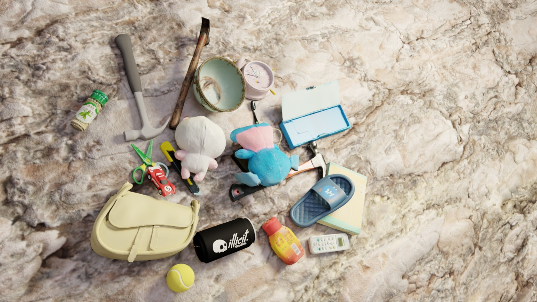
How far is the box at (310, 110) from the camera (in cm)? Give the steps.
Opposite edges: (279, 126), (342, 109)
Physical size across the view ~ 20.9 cm
Size in pixels = sqrt((342 - 279)**2 + (126 - 109)**2) = 65 px
Focal length ~ 380 px
Distance = focal length * physical size / size in pixels = 380 * 20.9 / 65 = 122.2 cm
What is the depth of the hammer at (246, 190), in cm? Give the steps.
Opposite edges: (229, 190), (326, 164)
Physical size across the view ~ 29.7 cm
Size in pixels = sqrt((326 - 229)**2 + (190 - 164)**2) = 100 px
Distance = focal length * physical size / size in pixels = 380 * 29.7 / 100 = 112.9 cm
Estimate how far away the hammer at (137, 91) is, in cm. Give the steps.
Opposite edges: (124, 33), (133, 140)
Physical size across the view ~ 29.0 cm
Size in pixels = sqrt((133 - 124)**2 + (140 - 33)**2) = 107 px
Distance = focal length * physical size / size in pixels = 380 * 29.0 / 107 = 103.0 cm
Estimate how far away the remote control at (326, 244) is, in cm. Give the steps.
Opposite edges: (308, 245), (348, 240)
Physical size across the view ~ 12.0 cm
Size in pixels = sqrt((348 - 308)**2 + (245 - 240)**2) = 40 px
Distance = focal length * physical size / size in pixels = 380 * 12.0 / 40 = 114.0 cm
